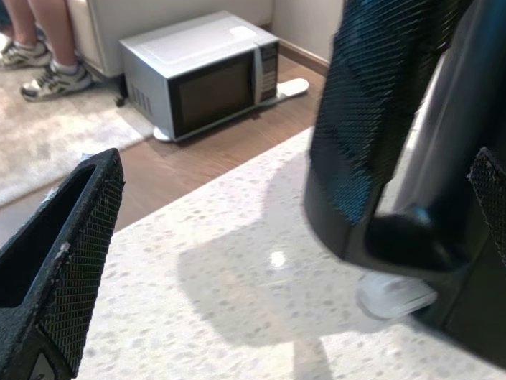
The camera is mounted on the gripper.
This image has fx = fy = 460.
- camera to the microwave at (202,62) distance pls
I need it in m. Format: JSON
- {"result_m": 1.502}
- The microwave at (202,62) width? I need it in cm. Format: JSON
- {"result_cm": 57.4}
